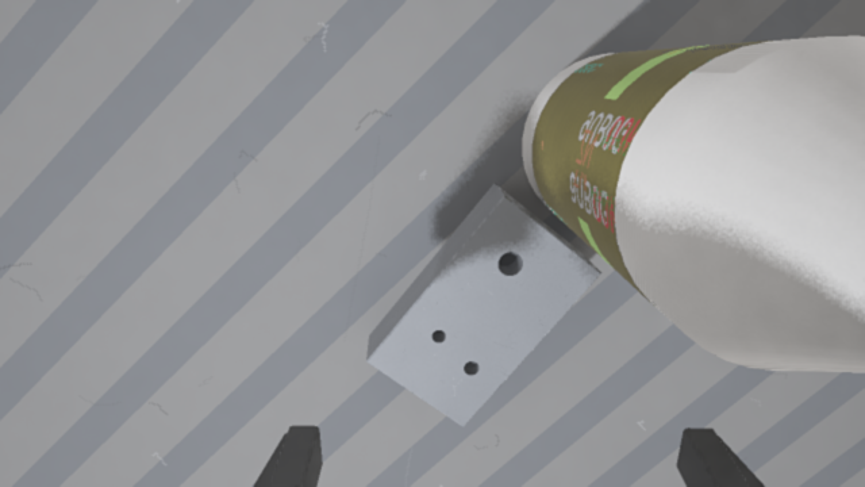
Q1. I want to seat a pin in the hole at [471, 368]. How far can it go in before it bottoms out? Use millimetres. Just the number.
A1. 5

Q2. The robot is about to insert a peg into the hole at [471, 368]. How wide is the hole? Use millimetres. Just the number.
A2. 5

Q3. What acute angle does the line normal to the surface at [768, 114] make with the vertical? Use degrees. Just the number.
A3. 62

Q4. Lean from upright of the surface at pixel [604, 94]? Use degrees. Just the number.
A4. 0

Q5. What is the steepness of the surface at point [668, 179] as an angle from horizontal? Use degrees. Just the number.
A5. 63

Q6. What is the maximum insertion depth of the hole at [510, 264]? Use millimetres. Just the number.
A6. 10

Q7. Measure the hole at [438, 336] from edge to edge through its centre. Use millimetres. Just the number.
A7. 5

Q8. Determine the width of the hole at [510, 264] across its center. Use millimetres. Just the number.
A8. 8

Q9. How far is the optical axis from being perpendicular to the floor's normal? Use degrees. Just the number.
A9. 73

